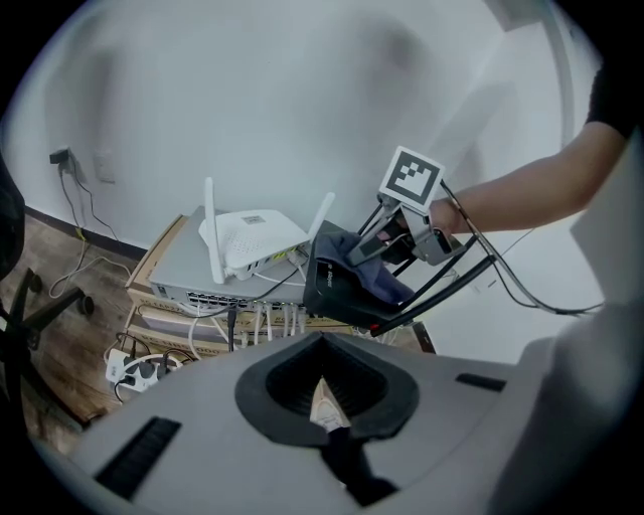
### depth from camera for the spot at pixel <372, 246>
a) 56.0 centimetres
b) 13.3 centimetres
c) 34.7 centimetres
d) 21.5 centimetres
d

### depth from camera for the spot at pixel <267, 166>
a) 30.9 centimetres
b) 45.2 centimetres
a

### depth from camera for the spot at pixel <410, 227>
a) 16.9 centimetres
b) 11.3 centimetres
a

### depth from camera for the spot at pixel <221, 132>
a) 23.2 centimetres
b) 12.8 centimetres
a

